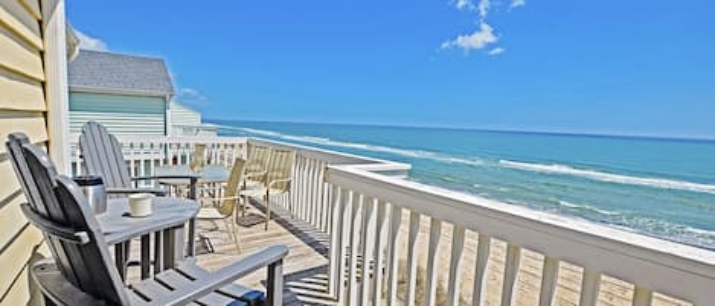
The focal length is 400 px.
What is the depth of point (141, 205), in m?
1.87
